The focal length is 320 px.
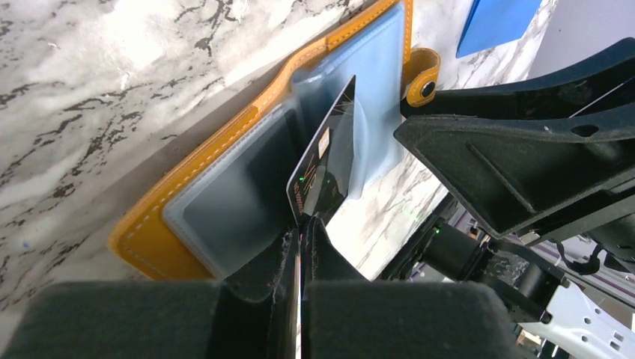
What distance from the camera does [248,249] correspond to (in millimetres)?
137

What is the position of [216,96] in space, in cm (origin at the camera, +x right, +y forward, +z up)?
(-3.4, 10.4, 2.8)

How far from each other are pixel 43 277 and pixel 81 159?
3.7 cm

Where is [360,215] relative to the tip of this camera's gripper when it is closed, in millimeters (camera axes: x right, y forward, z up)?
(37, 94, -5)

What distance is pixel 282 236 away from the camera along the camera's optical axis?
113mm

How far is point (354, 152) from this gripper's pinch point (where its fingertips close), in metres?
0.04

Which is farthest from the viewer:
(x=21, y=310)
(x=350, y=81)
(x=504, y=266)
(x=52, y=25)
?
(x=504, y=266)

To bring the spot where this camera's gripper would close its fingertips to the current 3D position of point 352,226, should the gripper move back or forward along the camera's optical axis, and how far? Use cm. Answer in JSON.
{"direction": "forward", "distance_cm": 9.3}

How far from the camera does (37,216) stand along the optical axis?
0.268ft

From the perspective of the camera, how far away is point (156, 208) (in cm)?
9.7

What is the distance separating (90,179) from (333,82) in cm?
8.6

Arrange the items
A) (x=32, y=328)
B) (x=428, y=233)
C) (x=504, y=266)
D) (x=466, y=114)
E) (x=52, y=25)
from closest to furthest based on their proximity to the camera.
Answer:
(x=32, y=328), (x=52, y=25), (x=466, y=114), (x=504, y=266), (x=428, y=233)

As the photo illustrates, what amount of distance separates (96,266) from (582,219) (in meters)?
0.21

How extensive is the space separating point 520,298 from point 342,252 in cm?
22.7

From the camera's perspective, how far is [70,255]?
0.09 metres

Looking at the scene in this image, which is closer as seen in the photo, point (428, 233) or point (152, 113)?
point (152, 113)

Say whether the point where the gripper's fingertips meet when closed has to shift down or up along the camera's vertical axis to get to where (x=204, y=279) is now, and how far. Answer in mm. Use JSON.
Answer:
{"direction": "down", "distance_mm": 19}

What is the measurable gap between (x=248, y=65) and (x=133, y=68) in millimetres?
36

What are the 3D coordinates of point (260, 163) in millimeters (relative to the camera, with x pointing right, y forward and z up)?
(-22, 120, 7)

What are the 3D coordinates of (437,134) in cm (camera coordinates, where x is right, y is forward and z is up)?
(5.9, 16.2, 2.4)

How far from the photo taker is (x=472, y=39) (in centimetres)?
24.0

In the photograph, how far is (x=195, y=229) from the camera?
0.11 meters

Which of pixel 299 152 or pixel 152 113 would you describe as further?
pixel 299 152

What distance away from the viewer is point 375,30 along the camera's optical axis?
0.443ft

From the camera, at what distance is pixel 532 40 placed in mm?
393

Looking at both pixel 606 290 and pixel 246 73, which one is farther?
pixel 606 290

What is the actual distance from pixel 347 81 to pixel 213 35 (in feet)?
0.16
